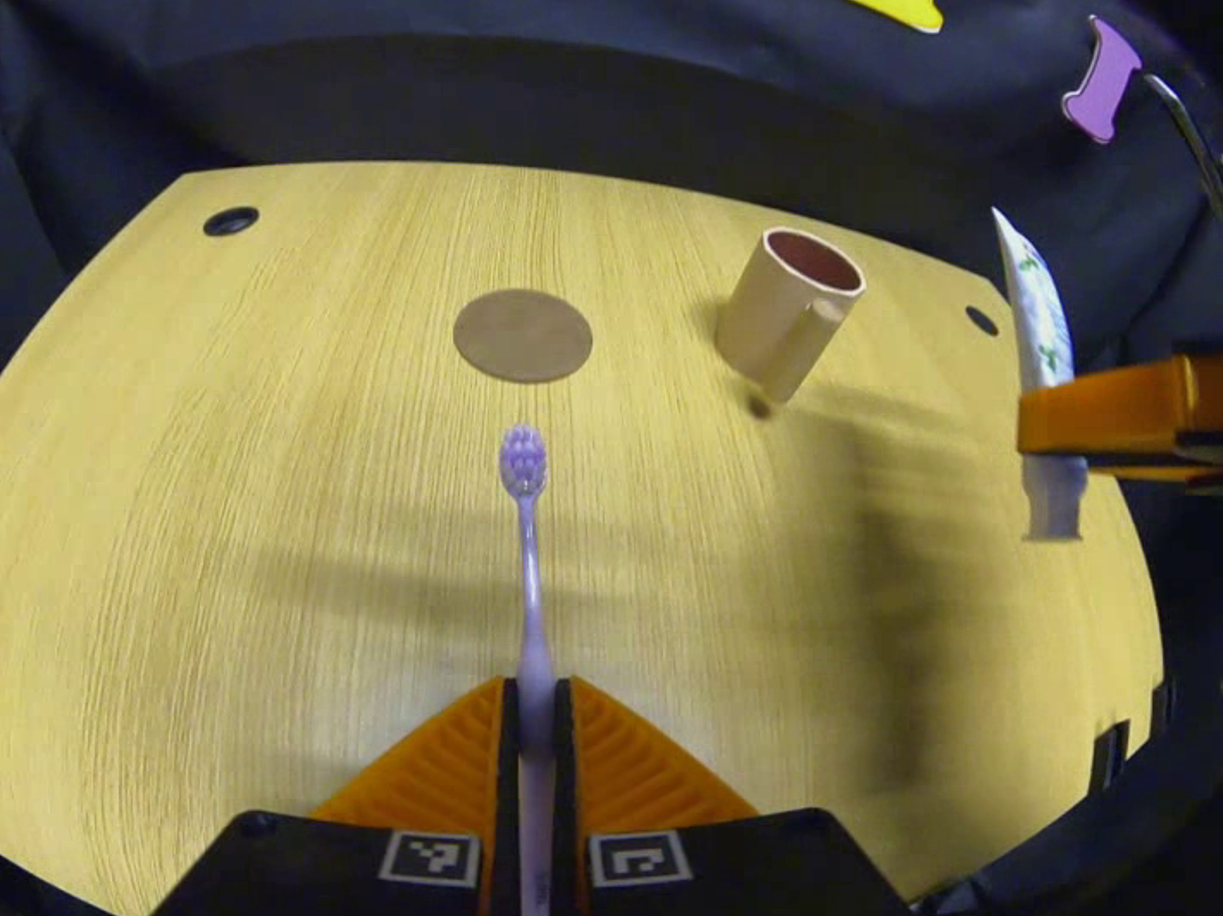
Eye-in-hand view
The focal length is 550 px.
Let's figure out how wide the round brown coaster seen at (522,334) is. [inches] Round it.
4 in, roughly.
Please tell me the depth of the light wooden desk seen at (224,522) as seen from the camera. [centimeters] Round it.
25 cm.
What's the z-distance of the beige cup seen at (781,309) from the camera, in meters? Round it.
Depth: 0.30 m.
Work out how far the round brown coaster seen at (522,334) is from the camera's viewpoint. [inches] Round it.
Its depth is about 14 in.
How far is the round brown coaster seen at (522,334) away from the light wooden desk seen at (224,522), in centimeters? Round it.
22 cm
